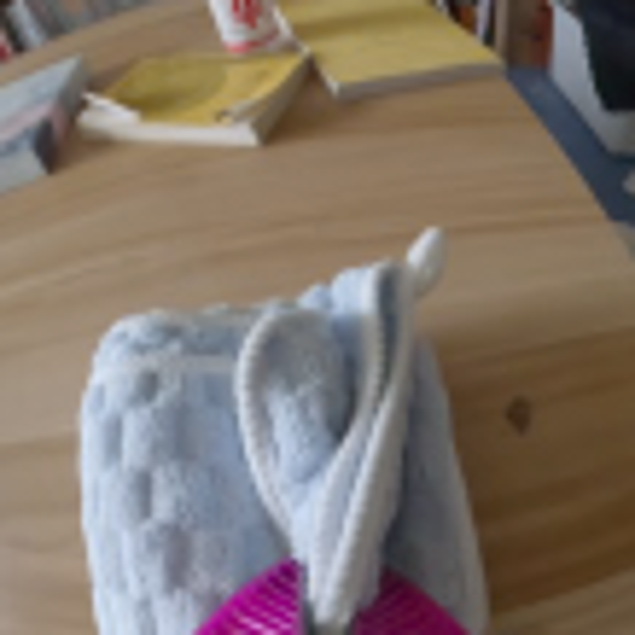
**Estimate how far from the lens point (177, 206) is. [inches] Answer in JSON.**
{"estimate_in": 15.4}

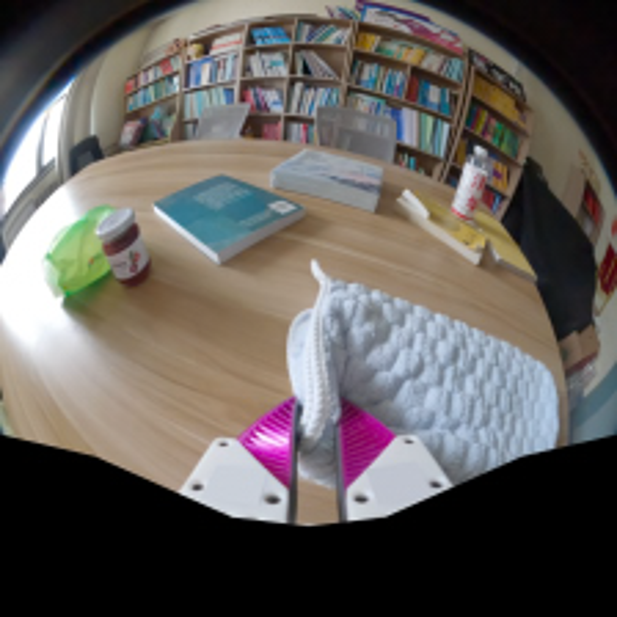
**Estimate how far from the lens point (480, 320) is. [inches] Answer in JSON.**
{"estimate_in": 11.2}

